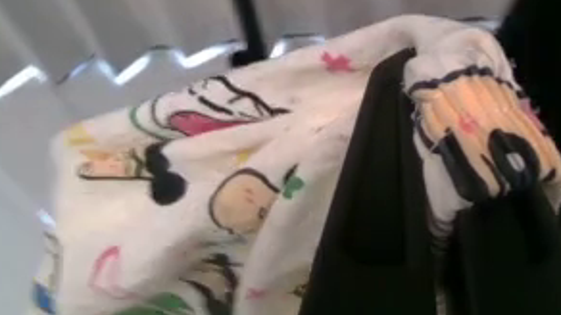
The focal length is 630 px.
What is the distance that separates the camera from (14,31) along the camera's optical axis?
1511 mm

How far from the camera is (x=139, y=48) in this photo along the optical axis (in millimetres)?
1574

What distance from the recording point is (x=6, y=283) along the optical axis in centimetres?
139.0

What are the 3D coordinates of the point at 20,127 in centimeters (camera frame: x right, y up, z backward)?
(-63.2, 7.8, -162.3)

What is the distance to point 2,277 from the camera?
4.599 feet

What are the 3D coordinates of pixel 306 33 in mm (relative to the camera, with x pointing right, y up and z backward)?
(64, 301, -1501)

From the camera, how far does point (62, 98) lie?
1644 millimetres

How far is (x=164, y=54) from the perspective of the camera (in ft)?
5.238

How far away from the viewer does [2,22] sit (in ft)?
4.913

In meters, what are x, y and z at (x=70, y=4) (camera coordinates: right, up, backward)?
(-0.466, 0.344, -1.434)

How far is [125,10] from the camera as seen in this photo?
146.5 centimetres

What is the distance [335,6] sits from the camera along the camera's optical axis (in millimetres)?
1408
